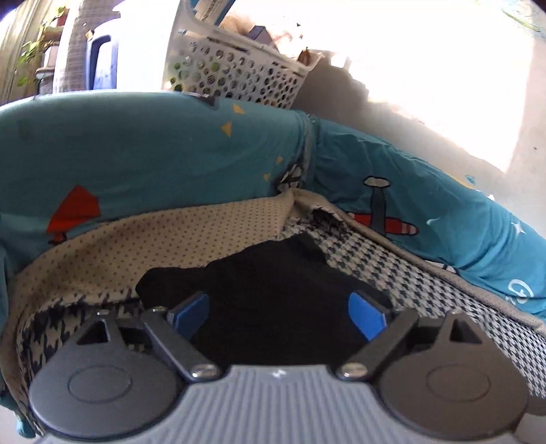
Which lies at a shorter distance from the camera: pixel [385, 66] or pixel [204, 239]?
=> pixel [204, 239]
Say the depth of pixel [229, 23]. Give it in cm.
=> about 28.7 cm
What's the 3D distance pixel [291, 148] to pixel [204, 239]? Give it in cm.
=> about 26.5 cm
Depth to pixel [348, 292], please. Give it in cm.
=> about 22.6 cm
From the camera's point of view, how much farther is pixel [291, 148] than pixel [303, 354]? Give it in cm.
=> about 28.5 cm
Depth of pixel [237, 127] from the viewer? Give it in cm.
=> about 30.6 cm
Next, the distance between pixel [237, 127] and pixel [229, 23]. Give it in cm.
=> about 19.2 cm
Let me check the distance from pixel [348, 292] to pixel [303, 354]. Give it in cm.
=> about 7.9 cm
